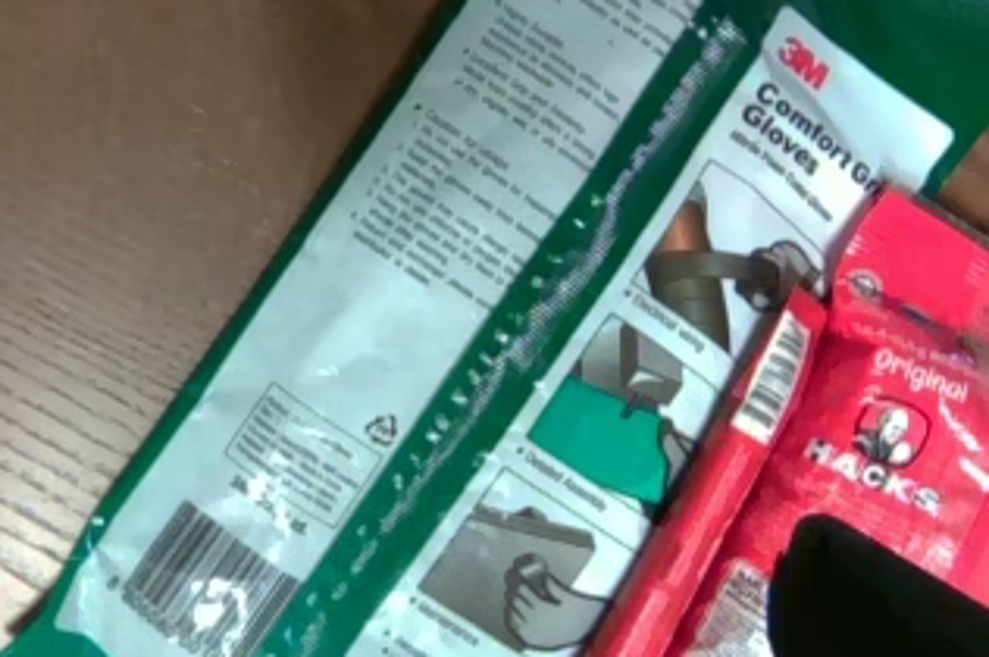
Seen from the camera, in which direction would pushing the red snack packet at pixel (981,433) sideways never bring it nearer to the white barcode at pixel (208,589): right or left?
=> right
Is the red snack packet at pixel (981,433)'s center x pixel coordinate less than the white barcode's?
=> no
If y increases upward from the bottom of the image, is the y of the red snack packet at pixel (981,433) minus the y of the white barcode positive or negative?
=> positive
